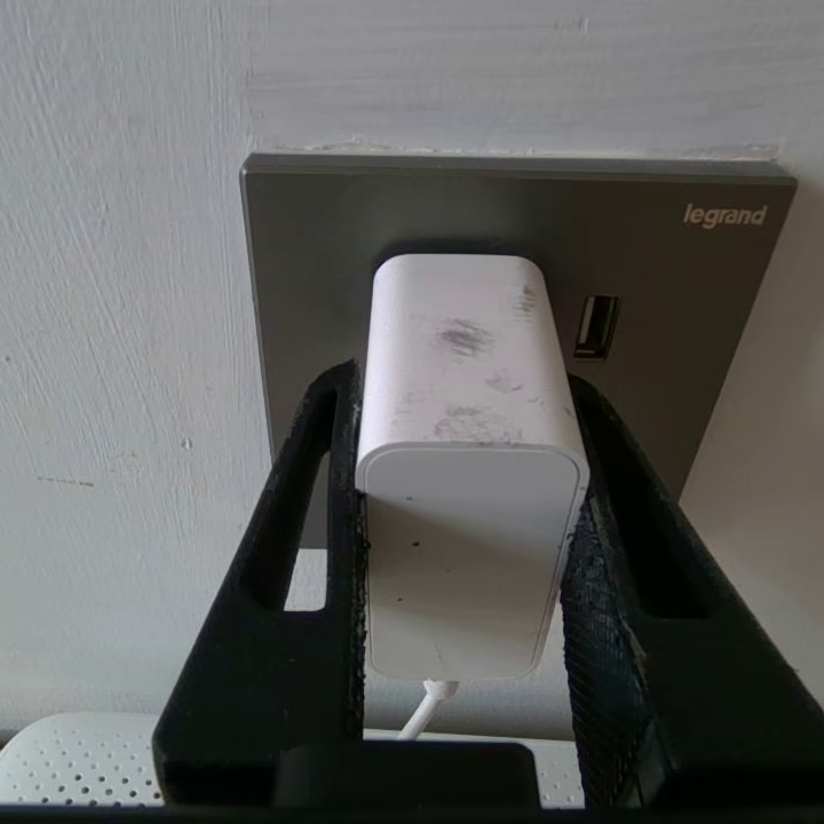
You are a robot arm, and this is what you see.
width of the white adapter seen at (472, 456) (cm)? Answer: 2.9 cm
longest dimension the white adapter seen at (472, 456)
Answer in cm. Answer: 6.8 cm
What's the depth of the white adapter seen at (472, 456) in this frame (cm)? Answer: 9.2 cm
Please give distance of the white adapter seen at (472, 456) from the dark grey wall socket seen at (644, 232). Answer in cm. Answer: 5.2 cm
